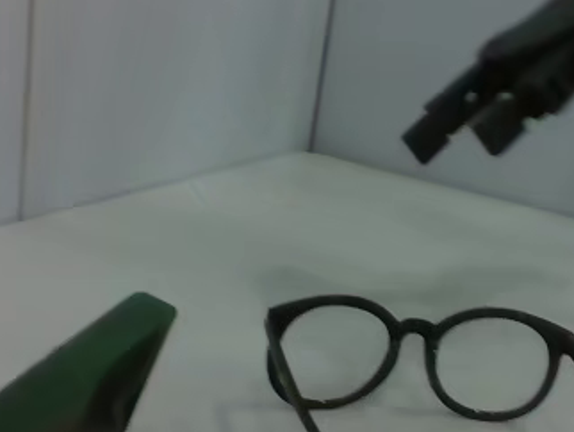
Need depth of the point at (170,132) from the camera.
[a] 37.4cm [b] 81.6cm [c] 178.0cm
[b]
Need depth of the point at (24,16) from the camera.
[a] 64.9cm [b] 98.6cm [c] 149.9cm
[a]
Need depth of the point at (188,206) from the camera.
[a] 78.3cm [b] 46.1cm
[a]
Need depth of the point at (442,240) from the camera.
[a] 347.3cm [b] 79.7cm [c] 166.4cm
[b]
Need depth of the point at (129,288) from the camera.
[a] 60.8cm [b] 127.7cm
[a]
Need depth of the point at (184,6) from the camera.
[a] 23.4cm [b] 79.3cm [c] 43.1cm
[b]
